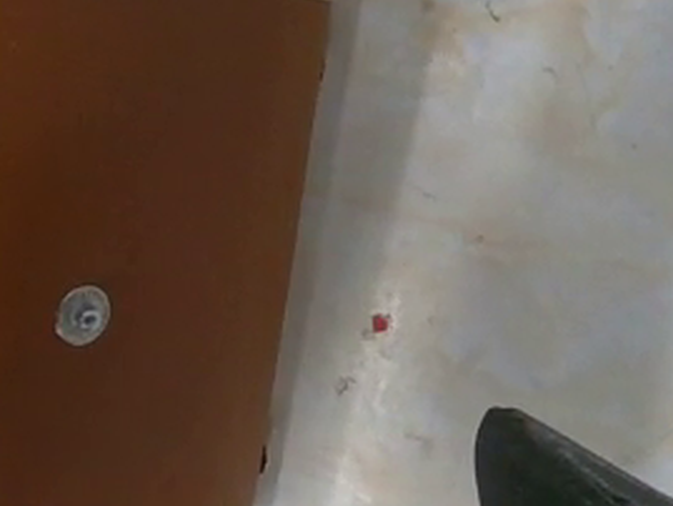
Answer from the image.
[request] How far away from the viewer does the spot at <48, 412> sit? No need to be exact.
[reply] About 15 cm
[request] How far is the spot at <596, 326> located from the spot at <431, 474>? No need to be exact.
[reply] About 4 cm
[request] depth from camera for the spot at <431, 474>
No need to be exact.
[reply] About 20 cm
[request] What's the length of the vector from the spot at <48, 412> to the spot at <449, 108>? No need to be exact.
[reply] About 9 cm
[request] How far does the spot at <596, 326> lie from the point of view of this shot? No need to be exact.
[reply] About 19 cm
[request] Give me the range from the camera to the spot at <374, 504>. No need to be exact.
[reply] About 21 cm
